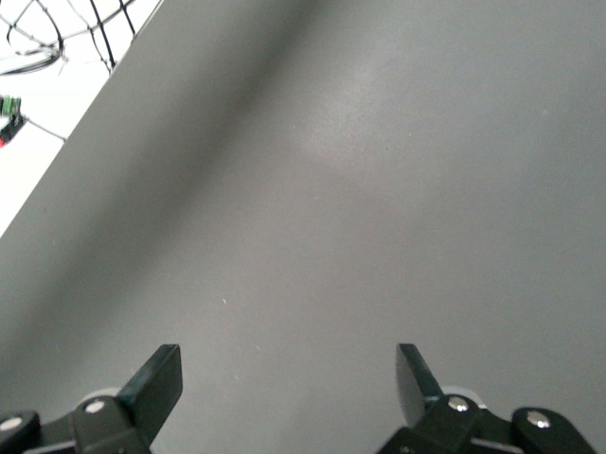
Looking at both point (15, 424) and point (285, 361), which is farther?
point (285, 361)

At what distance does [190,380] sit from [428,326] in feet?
0.978

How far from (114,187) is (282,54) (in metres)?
0.287

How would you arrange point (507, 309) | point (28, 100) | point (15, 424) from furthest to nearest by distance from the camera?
point (28, 100)
point (507, 309)
point (15, 424)

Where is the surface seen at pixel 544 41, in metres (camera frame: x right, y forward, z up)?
(0.299, 0.453, 0.234)

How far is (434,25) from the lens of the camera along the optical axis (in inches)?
18.44

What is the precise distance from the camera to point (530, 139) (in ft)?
1.454

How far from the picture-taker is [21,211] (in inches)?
19.53

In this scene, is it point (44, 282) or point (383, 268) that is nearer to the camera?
point (383, 268)

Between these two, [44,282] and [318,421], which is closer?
[318,421]

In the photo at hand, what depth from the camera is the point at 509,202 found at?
1.438 ft

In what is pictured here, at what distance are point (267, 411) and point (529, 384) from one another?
0.308 metres

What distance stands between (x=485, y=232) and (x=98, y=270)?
491mm

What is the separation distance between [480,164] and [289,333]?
0.312 metres

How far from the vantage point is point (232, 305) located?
457 mm

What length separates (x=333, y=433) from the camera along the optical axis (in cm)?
43.1

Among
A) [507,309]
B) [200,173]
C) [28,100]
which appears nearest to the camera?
[507,309]

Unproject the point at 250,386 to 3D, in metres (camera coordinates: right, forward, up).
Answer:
(-0.067, 0.446, -0.193)

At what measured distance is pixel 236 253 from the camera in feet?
1.519

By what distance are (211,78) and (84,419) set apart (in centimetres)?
47.1

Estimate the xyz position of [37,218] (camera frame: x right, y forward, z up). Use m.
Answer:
(-0.364, 0.493, 0.013)

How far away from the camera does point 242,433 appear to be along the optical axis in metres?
0.441

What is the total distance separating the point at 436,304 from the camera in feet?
1.426
